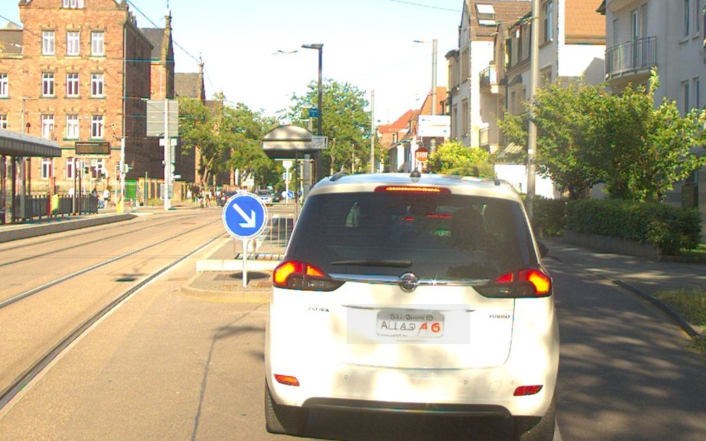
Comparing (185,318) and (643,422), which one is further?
(185,318)

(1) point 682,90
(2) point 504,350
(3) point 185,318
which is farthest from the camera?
(1) point 682,90

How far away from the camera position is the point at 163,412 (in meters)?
7.30

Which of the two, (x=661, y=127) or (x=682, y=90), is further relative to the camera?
(x=682, y=90)

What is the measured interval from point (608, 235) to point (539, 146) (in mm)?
9142

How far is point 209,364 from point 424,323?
3817 mm

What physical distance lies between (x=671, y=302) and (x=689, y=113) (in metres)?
16.0

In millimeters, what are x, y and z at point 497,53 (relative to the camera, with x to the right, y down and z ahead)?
(9338, -10284, 66071)

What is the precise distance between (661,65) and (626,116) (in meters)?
7.29

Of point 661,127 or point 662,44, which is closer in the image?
point 661,127

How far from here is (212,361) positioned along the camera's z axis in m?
9.36

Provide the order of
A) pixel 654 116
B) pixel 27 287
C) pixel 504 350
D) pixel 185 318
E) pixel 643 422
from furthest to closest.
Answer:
pixel 654 116 > pixel 27 287 > pixel 185 318 > pixel 643 422 > pixel 504 350

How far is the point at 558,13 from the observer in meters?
49.5

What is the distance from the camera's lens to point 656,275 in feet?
62.9

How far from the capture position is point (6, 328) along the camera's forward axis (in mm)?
11557

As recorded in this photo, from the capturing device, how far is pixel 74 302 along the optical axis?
14.2 meters

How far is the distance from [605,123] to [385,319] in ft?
80.1

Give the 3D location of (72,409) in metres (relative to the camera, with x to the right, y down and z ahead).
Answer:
(-1.98, 1.27, 7.33)

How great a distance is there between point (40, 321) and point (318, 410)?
7226mm

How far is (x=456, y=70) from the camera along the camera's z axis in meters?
73.9

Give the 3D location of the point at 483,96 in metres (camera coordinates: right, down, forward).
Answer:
(8.53, -7.69, 66.82)

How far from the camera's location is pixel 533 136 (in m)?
34.5

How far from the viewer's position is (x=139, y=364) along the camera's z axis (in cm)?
913
